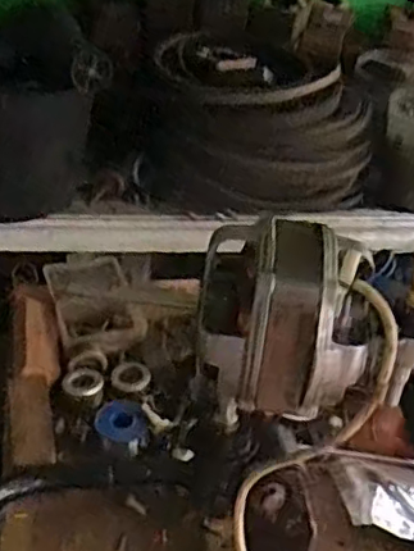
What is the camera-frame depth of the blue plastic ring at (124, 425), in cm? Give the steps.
Edges: (93, 422), (147, 422)
Actual span parallel to the image plane ≈ 5.5 cm
Span in the image = 147 - 93 = 54 px
Focal length ≈ 730 px
Depth = focal length · actual span / span in the image = 730 · 5.5 / 54 = 74.4 cm
